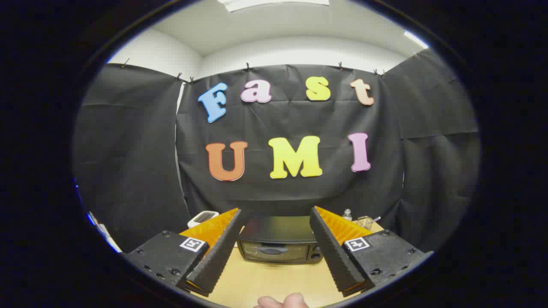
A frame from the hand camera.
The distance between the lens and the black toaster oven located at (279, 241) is 404mm.
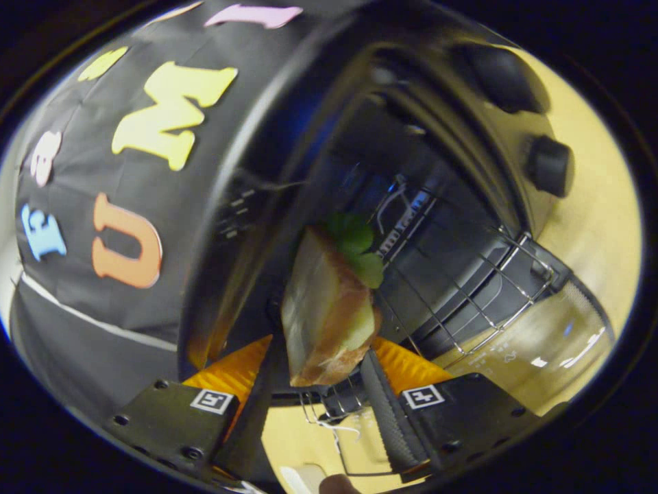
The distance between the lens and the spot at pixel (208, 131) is 408mm.
